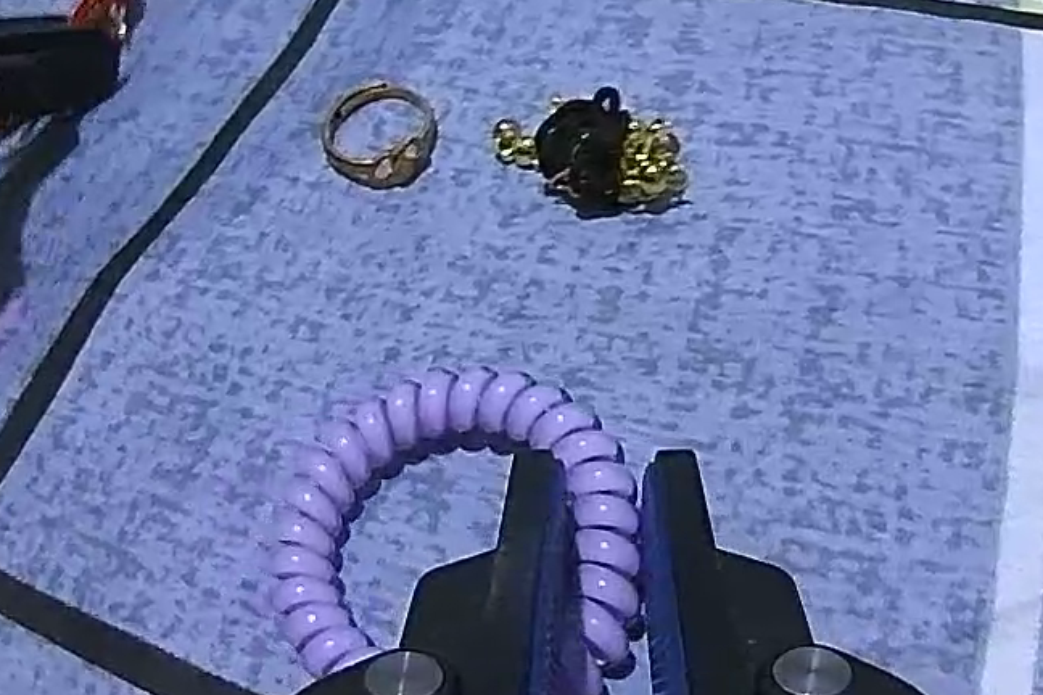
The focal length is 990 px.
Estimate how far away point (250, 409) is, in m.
0.149
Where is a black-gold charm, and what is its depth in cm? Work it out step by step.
Position in the image: (614, 160)
Edge pixels: (578, 99), (599, 211)
Apparent size = √((599 − 578)² + (211 − 99)²) = 114 px
Physical size ≈ 1.9 cm
Distance = focal length × physical size ÷ apparent size = 990 × 1.9 ÷ 114 = 16.5 cm
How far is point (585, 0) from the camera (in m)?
0.208
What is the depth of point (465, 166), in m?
0.180
